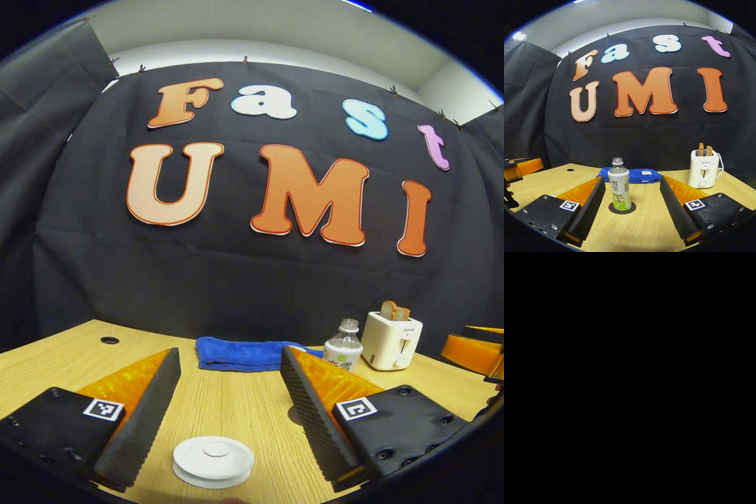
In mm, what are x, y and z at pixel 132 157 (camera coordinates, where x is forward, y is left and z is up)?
(643, 409, 383)

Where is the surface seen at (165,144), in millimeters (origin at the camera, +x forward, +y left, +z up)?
(660, 291, 432)

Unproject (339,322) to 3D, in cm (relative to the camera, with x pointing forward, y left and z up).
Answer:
(67.5, -29.8, -26.2)

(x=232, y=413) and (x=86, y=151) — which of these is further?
(x=86, y=151)

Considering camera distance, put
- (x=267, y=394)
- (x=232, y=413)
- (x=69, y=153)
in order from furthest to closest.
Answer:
(x=69, y=153) > (x=267, y=394) > (x=232, y=413)

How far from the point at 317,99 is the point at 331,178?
429mm

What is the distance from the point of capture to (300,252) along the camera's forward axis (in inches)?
26.70

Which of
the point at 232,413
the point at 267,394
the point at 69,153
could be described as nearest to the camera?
the point at 232,413

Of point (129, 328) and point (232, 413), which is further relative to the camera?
point (129, 328)

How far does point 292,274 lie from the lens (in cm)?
67.9

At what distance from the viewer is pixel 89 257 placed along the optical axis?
0.606m

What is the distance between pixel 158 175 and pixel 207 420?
2.488 feet

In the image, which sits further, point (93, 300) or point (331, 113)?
point (331, 113)

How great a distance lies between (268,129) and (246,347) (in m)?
0.793

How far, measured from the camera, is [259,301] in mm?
675

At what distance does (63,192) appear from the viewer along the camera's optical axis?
54.8 cm

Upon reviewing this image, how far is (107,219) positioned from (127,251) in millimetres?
145

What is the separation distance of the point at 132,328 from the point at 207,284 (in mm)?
323

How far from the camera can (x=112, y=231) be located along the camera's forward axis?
2.049 feet

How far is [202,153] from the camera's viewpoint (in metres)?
0.659

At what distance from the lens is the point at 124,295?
63.4 cm

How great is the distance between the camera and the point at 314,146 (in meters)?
0.686

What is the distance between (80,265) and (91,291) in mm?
112
